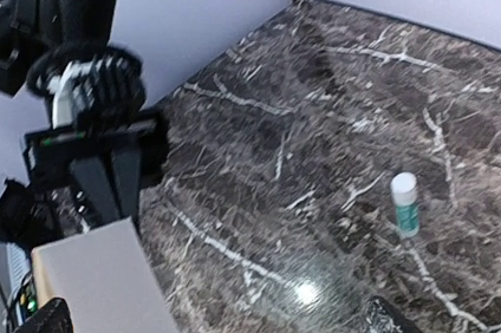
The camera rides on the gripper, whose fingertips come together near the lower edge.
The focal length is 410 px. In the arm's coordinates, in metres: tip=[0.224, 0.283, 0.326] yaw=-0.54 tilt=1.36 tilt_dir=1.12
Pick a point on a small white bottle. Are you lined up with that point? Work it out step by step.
Small white bottle: at (403, 183)
Going straight down, the gripper lands: below the image
Offset right in the image ≈ 0.098 m
Offset up in the image ≈ 0.196 m
Image right, in the arm's axes = (cos(yaw), sin(yaw)) = (cos(-0.54), sin(-0.54)) = (0.858, -0.514)
Image up, in the arm's axes = (-sin(yaw), cos(yaw)) = (0.514, 0.858)
Move = offset right × image right + offset up × image up = 0.098 × (0.858, -0.514) + 0.196 × (0.514, 0.858) = (0.185, 0.118) m
Target = tip + move = (0.224, 0.283) + (0.185, 0.118) = (0.409, 0.401) m
Distance to move = √(0.185² + 0.118²) = 0.219 m
Lined up (within 0.02 m)? 0.219 ≥ 0.02, so no
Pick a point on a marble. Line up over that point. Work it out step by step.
Marble: at (271, 239)
Going straight down, the gripper lands: below the image
Offset right in the image ≈ -0.060 m
Offset up in the image ≈ 0.239 m
Image right, in the arm's axes = (cos(yaw), sin(yaw)) = (cos(-0.54), sin(-0.54)) = (0.858, -0.514)
Image up, in the arm's axes = (-sin(yaw), cos(yaw)) = (0.514, 0.858)
Move = offset right × image right + offset up × image up = -0.060 × (0.858, -0.514) + 0.239 × (0.514, 0.858) = (0.071, 0.236) m
Target = tip + move = (0.224, 0.283) + (0.071, 0.236) = (0.295, 0.519) m
Distance to move = √(0.071² + 0.236²) = 0.246 m
Lined up already (within 0.02 m)? 0.246 ≥ 0.02, so no
